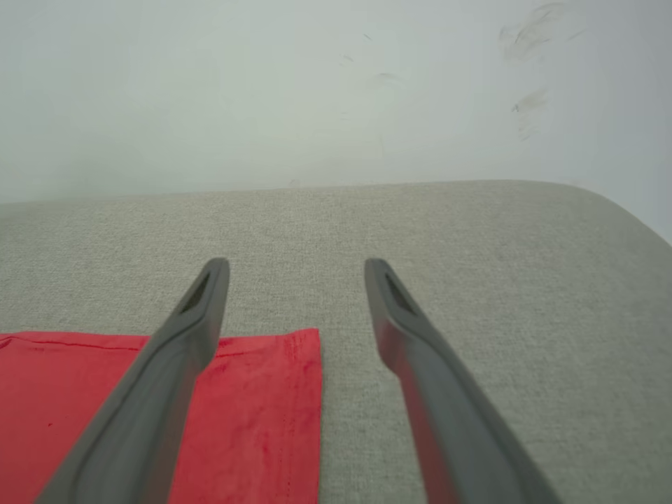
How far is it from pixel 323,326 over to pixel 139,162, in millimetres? around 500 mm
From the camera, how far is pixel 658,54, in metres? around 0.478 m
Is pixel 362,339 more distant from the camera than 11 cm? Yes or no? yes
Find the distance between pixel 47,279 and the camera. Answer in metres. around 0.247 m
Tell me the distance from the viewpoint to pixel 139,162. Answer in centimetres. around 53.9 cm
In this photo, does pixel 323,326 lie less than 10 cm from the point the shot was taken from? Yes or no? no
